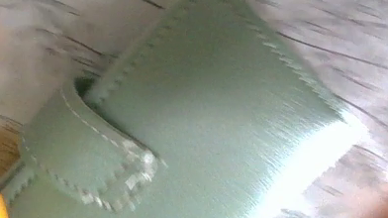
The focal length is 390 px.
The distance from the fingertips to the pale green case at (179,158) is 0.7 in.
